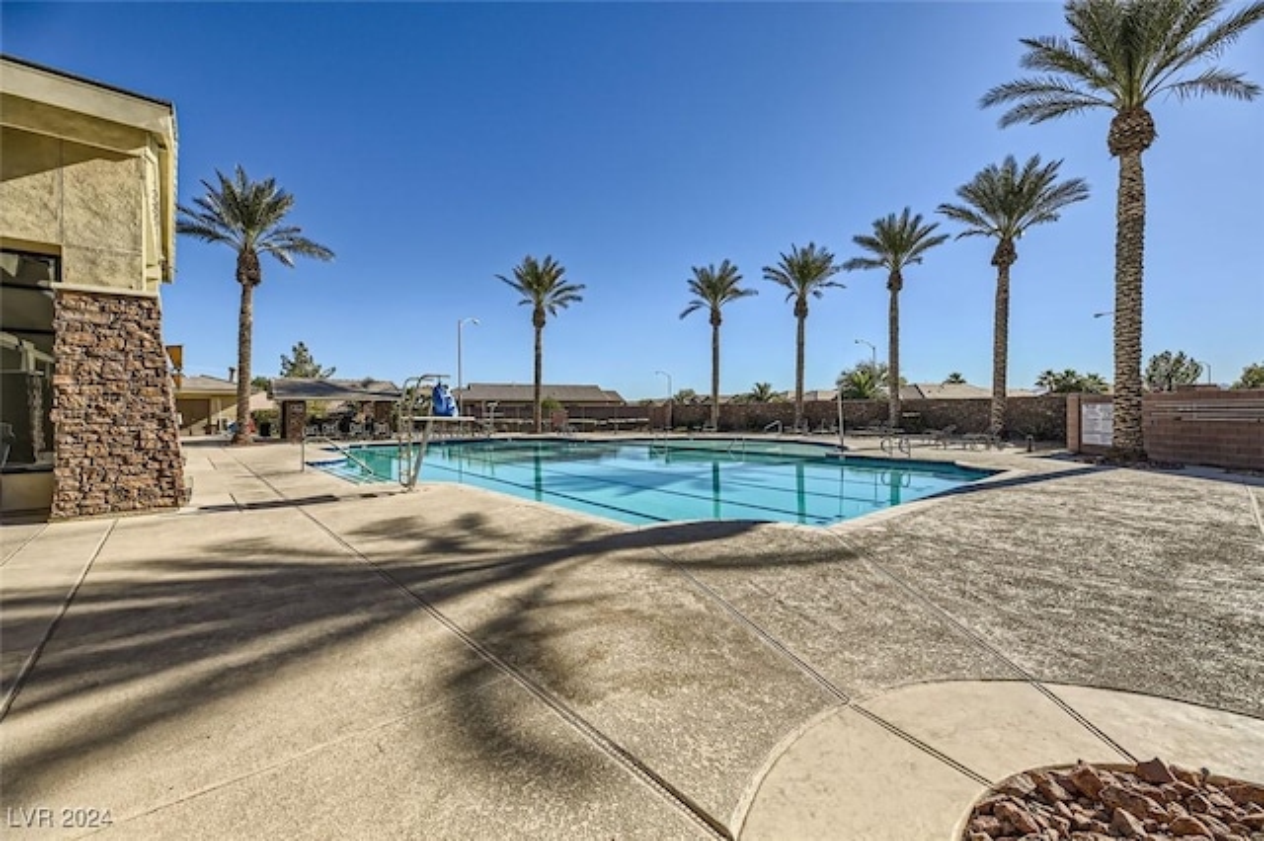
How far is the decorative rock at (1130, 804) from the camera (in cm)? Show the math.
Opposite edges: (1102, 791), (1166, 813)
Physical size ≈ 24.9 cm
Size in pixels = √((1166 - 1102)² + (813 - 791)²) = 68 px
Focal length ≈ 510 px
Distance from the camera = focal length · physical size / size in pixels = 510 · 24.9 / 68 = 186.8 cm
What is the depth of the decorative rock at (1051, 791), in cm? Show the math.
Opposite edges: (1035, 774), (1061, 802)
Physical size ≈ 14.6 cm
Size in pixels = √((1061 - 1035)² + (802 - 774)²) = 38 px
Distance from the camera = focal length · physical size / size in pixels = 510 · 14.6 / 38 = 195.9 cm
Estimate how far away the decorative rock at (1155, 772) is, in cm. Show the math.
Opposite edges: (1135, 772), (1172, 772)
Physical size ≈ 14.7 cm
Size in pixels = 1172 - 1135 = 37 px
Distance from the camera = focal length · physical size / size in pixels = 510 · 14.7 / 37 = 202.6 cm
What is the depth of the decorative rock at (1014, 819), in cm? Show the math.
Opposite edges: (997, 801), (1038, 834)
Physical size ≈ 18.4 cm
Size in pixels = √((1038 - 997)² + (834 - 801)²) = 53 px
Distance from the camera = focal length · physical size / size in pixels = 510 · 18.4 / 53 = 177.1 cm
